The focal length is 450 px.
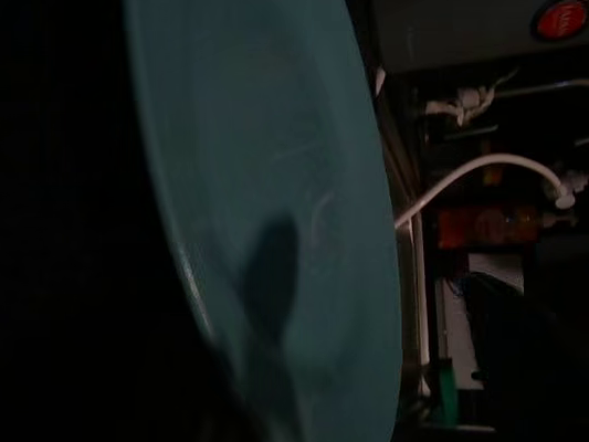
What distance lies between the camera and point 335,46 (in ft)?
0.754

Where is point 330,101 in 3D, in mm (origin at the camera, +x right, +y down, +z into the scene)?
(18, -60, 224)

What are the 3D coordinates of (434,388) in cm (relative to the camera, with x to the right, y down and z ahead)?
(24.7, 29.5, 77.5)

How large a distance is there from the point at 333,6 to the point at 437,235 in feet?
2.410

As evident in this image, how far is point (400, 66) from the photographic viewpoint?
18.05 inches

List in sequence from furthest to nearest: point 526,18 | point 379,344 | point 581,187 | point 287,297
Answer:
point 581,187 → point 526,18 → point 379,344 → point 287,297

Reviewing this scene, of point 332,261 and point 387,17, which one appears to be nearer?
point 332,261

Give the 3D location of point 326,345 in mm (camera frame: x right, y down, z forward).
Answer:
(13, 49, 177)

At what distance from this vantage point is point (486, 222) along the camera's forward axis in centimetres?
87.2

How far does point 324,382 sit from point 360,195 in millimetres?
113

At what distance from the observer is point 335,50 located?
0.229 metres

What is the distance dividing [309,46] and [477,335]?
16.3cm

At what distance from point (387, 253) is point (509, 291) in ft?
0.582

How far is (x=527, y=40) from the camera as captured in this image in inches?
15.76

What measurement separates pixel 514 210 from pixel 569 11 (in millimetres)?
542

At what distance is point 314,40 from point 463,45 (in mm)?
265

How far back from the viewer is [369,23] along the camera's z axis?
0.427 meters

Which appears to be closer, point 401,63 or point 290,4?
point 290,4

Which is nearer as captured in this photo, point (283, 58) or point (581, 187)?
point (283, 58)

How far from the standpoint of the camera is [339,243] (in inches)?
9.10

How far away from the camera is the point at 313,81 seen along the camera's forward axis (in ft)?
0.711

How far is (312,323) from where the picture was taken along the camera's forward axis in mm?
171

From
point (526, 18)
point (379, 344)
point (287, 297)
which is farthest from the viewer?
point (526, 18)
